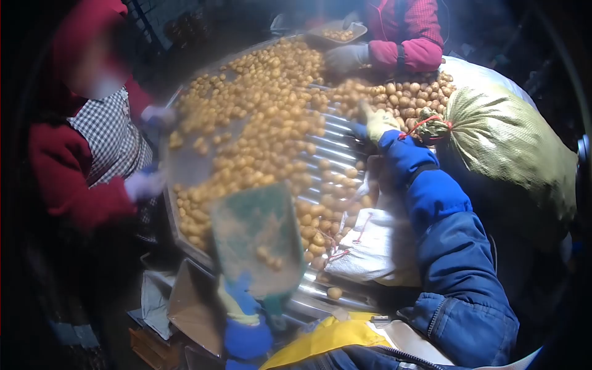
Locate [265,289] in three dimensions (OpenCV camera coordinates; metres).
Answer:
(-0.080, 0.227, 0.357)

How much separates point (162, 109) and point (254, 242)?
24.89 inches

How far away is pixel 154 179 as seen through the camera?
0.410m

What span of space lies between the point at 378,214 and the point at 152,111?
2.681ft

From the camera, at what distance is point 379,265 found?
349 millimetres

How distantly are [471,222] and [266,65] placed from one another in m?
0.814

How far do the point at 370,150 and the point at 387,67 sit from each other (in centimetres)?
28.3

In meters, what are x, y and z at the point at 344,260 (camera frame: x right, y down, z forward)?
(0.090, 0.167, 0.382)

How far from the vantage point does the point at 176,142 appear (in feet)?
1.913

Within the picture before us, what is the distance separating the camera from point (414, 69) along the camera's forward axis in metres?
0.412

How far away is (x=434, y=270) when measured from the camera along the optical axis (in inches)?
6.90

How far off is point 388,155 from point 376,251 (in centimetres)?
20.4

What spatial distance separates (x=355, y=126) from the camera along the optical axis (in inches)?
20.57

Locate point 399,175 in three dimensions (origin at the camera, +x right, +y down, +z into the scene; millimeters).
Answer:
(190, -18, 340)

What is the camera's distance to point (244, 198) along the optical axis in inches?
15.61

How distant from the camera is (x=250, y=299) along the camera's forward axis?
1.093ft

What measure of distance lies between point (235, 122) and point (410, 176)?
1.864 ft

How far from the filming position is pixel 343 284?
41.5 centimetres
